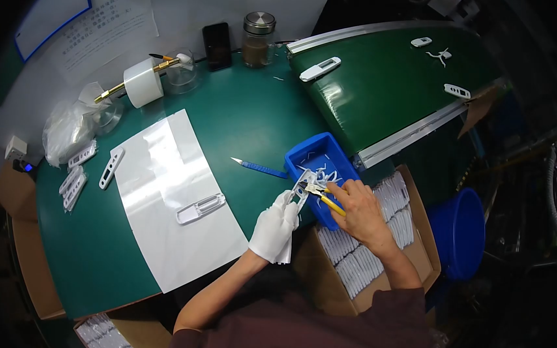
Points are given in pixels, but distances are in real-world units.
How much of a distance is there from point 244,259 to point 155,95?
442mm

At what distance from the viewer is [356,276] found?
492 millimetres

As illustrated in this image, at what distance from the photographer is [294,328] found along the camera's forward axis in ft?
0.753

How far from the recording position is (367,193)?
33.6cm

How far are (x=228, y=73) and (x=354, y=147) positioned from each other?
435mm

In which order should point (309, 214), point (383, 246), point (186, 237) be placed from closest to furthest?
point (383, 246) → point (186, 237) → point (309, 214)

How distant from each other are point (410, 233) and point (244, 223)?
56.1 cm

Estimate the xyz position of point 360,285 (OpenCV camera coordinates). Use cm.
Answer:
(24.1, 32.9, 49.0)

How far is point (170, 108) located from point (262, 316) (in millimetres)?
537

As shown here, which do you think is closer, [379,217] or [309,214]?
[379,217]

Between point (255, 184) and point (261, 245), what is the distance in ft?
0.591

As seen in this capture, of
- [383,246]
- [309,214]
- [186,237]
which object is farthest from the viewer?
[309,214]

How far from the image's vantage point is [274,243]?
1.011 feet

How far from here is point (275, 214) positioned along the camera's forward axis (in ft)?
1.062

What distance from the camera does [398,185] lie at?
0.603 metres

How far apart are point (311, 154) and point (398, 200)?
1.184 ft

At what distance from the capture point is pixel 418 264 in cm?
55.8

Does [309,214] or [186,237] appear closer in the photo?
[186,237]

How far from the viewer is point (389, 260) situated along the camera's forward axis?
29.6 cm

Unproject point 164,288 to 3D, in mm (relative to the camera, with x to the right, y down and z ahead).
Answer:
(-264, 257, 349)

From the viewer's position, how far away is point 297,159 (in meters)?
0.469

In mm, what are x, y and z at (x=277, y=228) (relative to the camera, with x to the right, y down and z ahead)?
(-1, 87, 314)
